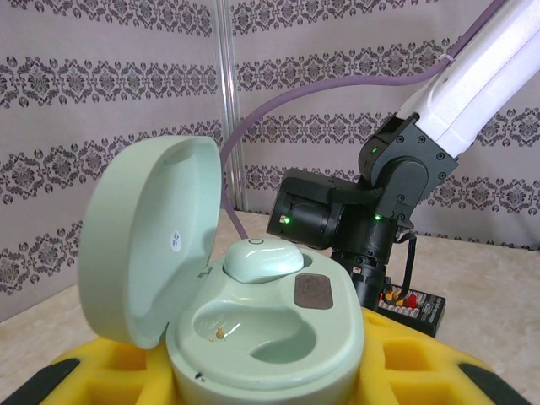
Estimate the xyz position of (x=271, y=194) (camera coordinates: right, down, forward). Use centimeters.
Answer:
(1.9, -3.0, 93.1)

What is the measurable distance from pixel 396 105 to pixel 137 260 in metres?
0.740

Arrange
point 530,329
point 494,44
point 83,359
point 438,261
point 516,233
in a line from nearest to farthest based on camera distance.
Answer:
1. point 83,359
2. point 494,44
3. point 530,329
4. point 438,261
5. point 516,233

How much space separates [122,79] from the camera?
2.071 feet

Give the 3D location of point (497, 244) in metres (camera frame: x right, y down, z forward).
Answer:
(0.484, 0.081, 0.681)

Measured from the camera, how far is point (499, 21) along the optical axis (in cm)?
25.8

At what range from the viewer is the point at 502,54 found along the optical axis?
25.6cm

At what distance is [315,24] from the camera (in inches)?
28.74

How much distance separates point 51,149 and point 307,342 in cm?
59.9

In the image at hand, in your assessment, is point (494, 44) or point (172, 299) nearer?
point (172, 299)

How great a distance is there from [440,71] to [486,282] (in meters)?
0.366

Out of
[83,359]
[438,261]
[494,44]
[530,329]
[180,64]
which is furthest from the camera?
[180,64]

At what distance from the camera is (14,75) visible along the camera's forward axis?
0.480 m

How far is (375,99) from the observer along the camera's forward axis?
71.8 cm

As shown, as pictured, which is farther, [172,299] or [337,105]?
[337,105]

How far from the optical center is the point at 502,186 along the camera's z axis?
647 mm

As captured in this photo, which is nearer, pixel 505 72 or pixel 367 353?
pixel 367 353

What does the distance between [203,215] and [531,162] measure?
0.735 metres

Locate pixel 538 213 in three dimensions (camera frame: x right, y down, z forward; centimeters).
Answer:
(52.7, 1.5, 63.0)

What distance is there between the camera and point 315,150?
2.706 feet

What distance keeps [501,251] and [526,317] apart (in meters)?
0.194

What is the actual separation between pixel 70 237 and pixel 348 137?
608 mm

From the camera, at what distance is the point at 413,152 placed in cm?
27.9
